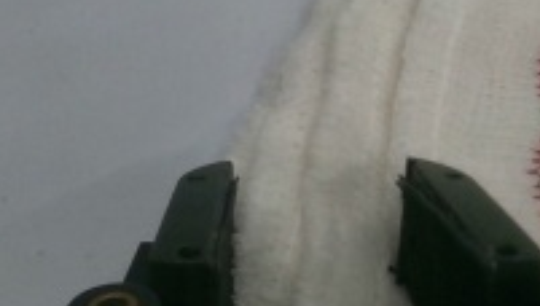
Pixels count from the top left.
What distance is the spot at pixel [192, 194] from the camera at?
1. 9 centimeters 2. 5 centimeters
1.
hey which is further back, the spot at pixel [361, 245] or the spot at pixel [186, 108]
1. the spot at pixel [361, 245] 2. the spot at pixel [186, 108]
2.
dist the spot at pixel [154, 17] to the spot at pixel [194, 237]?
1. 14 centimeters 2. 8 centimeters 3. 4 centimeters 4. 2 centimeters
2.
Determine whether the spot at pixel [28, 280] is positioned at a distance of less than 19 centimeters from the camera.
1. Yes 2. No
1.
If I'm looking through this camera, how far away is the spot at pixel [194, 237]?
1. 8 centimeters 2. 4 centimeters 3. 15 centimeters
1.
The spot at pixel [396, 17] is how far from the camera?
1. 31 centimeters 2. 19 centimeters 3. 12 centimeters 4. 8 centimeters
3.
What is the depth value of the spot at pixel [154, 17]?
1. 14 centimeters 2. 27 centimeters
1.
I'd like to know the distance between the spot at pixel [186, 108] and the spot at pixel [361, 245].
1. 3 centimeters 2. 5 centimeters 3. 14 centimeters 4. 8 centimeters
2.
